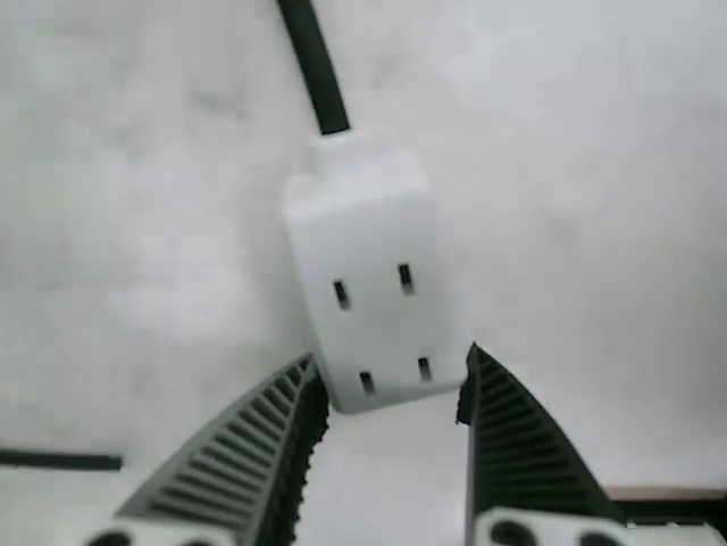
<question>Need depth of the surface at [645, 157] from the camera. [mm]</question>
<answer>98</answer>
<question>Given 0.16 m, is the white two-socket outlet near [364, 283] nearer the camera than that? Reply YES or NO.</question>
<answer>YES</answer>
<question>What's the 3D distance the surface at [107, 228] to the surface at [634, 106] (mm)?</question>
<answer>95</answer>
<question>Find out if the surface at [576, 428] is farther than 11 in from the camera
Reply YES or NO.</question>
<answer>NO</answer>
